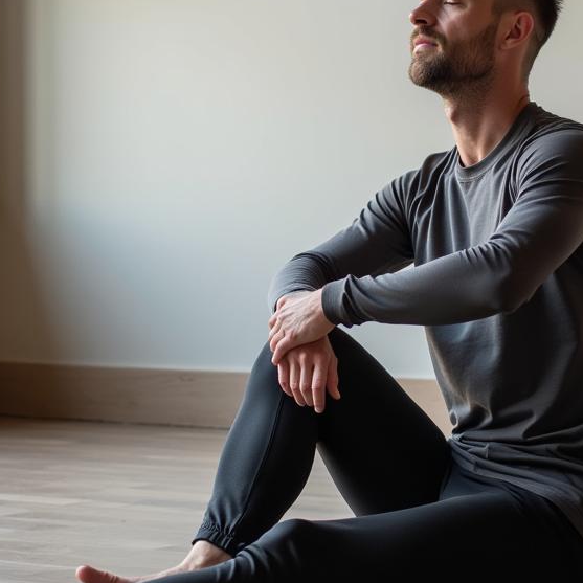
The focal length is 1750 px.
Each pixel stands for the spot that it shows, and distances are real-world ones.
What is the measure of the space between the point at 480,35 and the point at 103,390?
3.28 metres

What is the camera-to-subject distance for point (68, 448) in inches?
192

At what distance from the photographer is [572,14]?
4796mm

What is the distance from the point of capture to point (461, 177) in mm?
2567

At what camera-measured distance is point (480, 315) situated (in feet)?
7.56

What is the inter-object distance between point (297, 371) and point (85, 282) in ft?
10.9

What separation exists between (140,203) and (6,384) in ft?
2.64

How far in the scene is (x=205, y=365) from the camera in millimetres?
5442

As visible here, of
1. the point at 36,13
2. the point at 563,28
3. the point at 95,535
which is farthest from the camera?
the point at 36,13

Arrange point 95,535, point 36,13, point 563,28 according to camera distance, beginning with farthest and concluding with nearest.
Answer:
point 36,13 > point 563,28 > point 95,535

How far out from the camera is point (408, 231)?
8.89 ft

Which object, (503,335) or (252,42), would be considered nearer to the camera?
(503,335)

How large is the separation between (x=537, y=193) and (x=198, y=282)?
3.17 metres

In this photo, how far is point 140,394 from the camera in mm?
5547

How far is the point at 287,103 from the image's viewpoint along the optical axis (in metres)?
5.25

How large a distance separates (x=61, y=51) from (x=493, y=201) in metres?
3.45

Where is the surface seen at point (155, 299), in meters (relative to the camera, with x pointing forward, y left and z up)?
(5.52, 0.43, -0.03)

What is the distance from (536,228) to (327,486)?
6.57 feet

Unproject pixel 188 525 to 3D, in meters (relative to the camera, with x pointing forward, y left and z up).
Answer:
(3.51, 0.21, -0.47)

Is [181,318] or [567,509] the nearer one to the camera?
[567,509]

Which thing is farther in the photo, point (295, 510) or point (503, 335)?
point (295, 510)

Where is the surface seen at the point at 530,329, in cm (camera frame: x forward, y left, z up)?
(242, -33, -5)

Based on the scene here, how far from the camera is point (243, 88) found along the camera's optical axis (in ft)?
17.5
